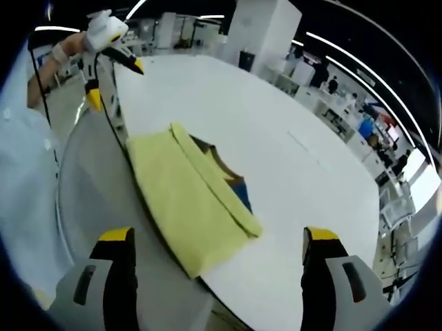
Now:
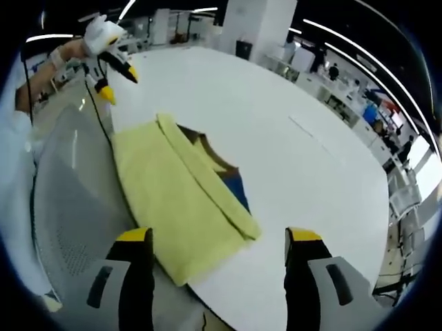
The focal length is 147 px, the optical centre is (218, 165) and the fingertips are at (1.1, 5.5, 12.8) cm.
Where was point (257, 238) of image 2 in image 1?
[260, 236]
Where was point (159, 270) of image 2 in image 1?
[175, 265]
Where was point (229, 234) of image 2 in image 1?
[236, 233]
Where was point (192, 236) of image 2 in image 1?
[204, 234]
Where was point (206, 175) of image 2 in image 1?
[216, 182]
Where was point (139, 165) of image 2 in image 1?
[156, 171]
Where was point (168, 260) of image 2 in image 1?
[183, 255]
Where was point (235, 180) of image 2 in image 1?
[241, 187]
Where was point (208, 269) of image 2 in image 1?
[217, 263]
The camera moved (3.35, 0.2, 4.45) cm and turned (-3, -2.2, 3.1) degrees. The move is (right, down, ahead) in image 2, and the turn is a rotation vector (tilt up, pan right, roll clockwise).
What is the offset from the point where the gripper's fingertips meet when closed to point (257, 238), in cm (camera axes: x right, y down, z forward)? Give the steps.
Same point in image 1: (260, 236)
Lens distortion: too large to triangulate
Estimated depth ~ 23.0 cm
Right of the camera ~ 7.0 cm
Down from the camera ~ 12.9 cm
From the fingertips = (right, down, depth) - fingertips = (7.0, 12.9, 23.0) - (1.1, 5.5, 12.8) = (5.9, 7.4, 10.2) cm
Would the fingertips close on that exact spot? no
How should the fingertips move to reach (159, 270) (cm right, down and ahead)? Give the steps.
Same point in image 1: (175, 265)
Lens distortion: too large to triangulate
Estimated depth ~ 17.2 cm
Right of the camera ~ -9.2 cm
Down from the camera ~ 16.4 cm
From the fingertips = (right, down, depth) - fingertips = (-9.2, 16.4, 17.2) - (1.1, 5.5, 12.8) = (-10.3, 10.9, 4.4) cm
Would the fingertips close on that exact spot? no
